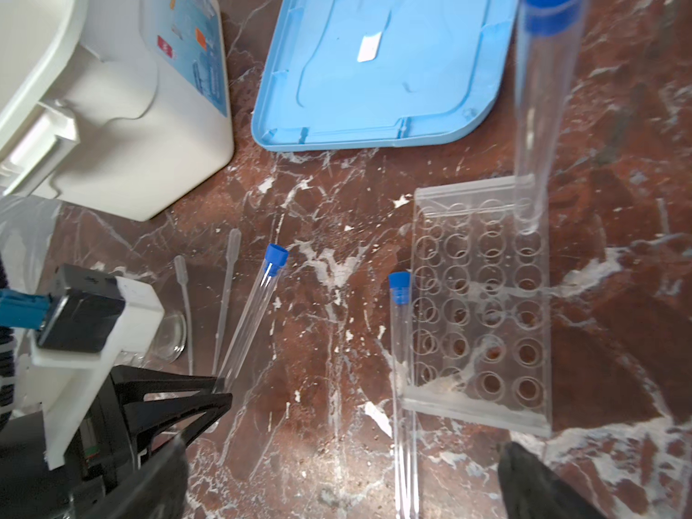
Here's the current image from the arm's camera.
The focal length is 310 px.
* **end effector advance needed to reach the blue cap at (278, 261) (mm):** 172
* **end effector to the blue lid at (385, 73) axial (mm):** 266
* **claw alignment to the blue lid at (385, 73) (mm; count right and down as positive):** [+46, -116]
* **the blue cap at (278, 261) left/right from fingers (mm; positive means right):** -47
